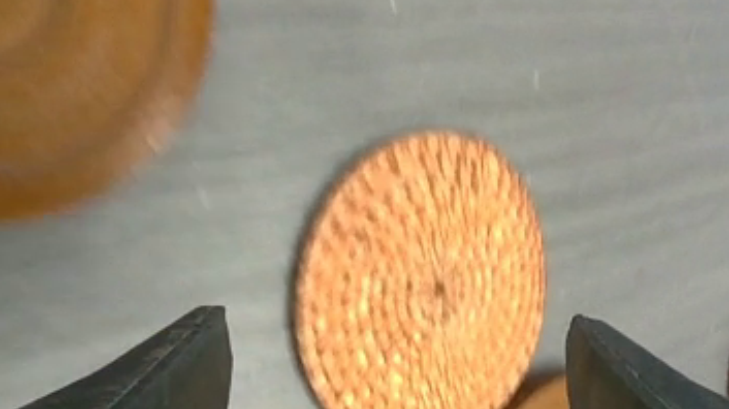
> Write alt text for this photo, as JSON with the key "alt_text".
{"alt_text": "A round woven mat on a grey surface, with a brown object at the upper left and dark gripper fingers at the bottom edge"}
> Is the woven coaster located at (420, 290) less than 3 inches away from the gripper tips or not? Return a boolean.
False
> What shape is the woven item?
Round, like a disc
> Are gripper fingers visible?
Yes, two dark gripper fingers are visible at the bottom of the photo.
